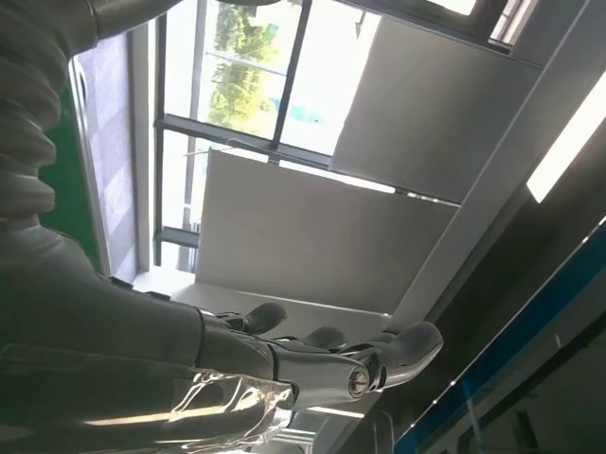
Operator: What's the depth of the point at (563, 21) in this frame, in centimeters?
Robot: 274.3 cm
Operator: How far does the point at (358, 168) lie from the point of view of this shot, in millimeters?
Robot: 3656 mm
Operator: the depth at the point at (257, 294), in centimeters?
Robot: 472.5 cm
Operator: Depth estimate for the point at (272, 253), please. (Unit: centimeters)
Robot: 429.2 cm
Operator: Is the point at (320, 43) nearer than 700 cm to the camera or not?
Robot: yes
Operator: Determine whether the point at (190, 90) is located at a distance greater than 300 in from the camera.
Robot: no
